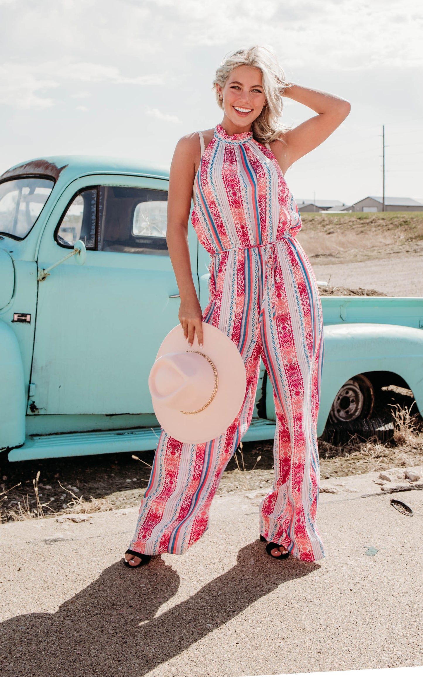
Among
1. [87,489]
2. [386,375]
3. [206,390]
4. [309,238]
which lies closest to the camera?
[206,390]

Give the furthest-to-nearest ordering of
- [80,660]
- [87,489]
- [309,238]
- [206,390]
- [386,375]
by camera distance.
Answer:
[309,238] → [386,375] → [87,489] → [206,390] → [80,660]

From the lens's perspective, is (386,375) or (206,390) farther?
(386,375)

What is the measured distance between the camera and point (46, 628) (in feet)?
6.15

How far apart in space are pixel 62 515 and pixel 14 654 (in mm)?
1133

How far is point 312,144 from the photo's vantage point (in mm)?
2338

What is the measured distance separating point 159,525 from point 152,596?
0.25m

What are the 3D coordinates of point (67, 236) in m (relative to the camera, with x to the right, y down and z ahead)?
(-0.79, -0.56, 3.33)

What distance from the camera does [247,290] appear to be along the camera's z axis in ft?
7.18

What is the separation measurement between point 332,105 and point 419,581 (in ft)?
5.86

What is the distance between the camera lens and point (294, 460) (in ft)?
7.32

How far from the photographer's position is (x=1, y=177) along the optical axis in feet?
12.1

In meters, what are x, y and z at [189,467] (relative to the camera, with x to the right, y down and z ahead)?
(-0.08, 0.47, 2.20)

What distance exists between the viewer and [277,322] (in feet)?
7.21

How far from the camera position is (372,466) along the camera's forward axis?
367cm

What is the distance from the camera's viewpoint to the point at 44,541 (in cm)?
249

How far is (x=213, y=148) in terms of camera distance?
219cm

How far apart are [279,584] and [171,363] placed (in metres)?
0.88

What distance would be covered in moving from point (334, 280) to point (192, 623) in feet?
40.2

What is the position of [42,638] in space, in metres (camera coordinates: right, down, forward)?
(-0.51, 0.90, 1.82)

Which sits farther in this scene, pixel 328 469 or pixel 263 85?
pixel 328 469

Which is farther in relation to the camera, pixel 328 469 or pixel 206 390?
pixel 328 469

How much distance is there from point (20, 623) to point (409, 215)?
1205 inches
